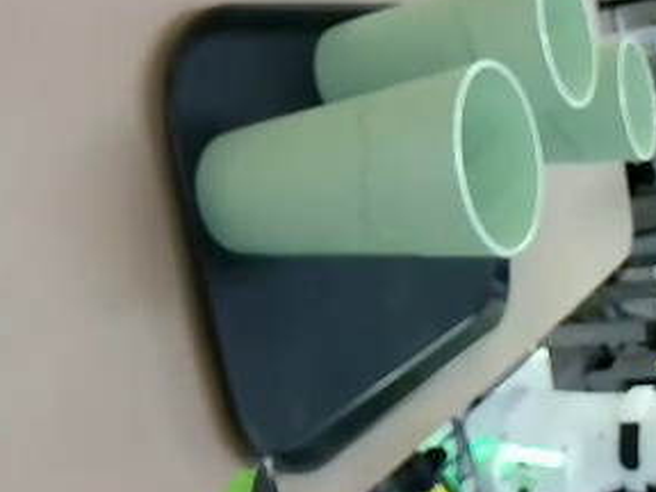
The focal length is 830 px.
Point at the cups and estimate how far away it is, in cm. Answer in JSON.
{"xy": [381, 165], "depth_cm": 34.4}
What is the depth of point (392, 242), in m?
0.361
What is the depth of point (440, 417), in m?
0.591
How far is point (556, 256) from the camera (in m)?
0.817
